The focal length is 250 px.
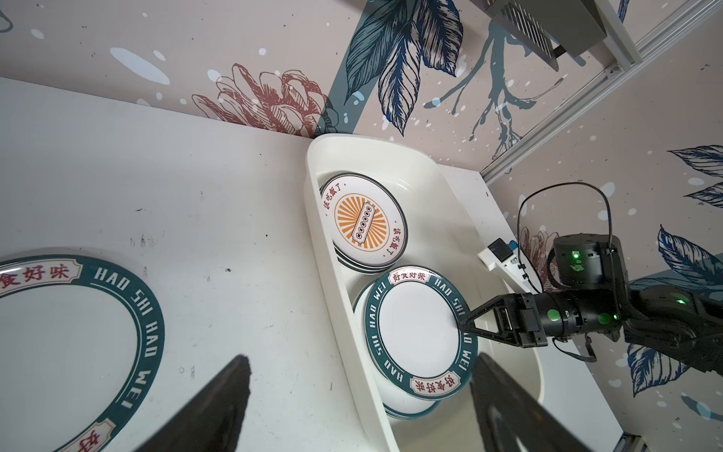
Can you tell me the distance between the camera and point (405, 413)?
333 mm

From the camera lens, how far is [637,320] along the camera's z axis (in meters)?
0.31

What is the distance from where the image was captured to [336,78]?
46.8 cm

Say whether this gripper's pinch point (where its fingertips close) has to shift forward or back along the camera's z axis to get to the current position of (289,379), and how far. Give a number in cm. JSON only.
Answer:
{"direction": "forward", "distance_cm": 20.7}

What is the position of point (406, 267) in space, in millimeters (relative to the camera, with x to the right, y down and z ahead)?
(78, 74, 423)

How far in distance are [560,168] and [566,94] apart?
18.6cm

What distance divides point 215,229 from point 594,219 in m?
0.87

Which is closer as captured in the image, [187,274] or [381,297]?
[187,274]

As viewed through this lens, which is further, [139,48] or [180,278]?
[139,48]

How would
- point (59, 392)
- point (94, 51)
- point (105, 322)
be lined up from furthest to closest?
point (94, 51) → point (105, 322) → point (59, 392)

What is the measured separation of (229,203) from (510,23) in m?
0.42

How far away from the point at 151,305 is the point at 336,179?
0.31m

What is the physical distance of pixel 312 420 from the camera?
29.3 centimetres

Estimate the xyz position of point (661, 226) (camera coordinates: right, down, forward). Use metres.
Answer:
(0.672, 0.013, 0.565)

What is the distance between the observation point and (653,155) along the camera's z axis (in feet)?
1.89

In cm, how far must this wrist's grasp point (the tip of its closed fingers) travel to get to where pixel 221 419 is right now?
4.5

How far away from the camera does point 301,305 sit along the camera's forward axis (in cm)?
35.1

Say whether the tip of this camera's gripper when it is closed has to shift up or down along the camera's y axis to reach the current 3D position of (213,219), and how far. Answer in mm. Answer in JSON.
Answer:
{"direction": "up", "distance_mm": 52}

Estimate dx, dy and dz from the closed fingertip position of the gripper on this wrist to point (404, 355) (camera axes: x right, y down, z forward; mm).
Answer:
(65, 129, 269)

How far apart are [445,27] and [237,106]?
15.41 inches

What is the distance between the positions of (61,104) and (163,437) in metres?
0.47

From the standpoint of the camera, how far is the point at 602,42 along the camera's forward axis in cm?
55.8

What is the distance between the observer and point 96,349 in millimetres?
237

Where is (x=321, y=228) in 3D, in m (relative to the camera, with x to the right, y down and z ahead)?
(-0.050, 0.010, 0.326)

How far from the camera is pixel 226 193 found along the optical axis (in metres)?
0.38

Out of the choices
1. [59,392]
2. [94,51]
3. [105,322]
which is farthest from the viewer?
[94,51]

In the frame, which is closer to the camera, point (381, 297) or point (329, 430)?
point (329, 430)
